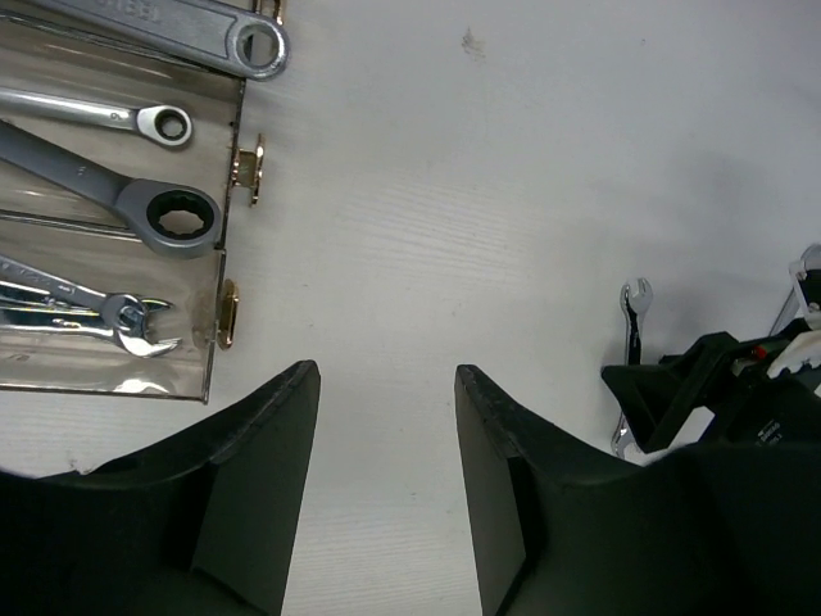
The TCP must translate sideways to align with the large wrench seen at (x=209, y=32), by 7.9cm to the left.
The lateral offset of the small wrench seen at (x=636, y=291) from the gripper fingertips is 19.3cm to the right.
The remaining forward travel before the fingers are even with the small wrench seen at (x=636, y=291) is 19.2cm.
The along-axis distance from the fingertips to the large wrench seen at (x=209, y=32) works out to 14.5cm.
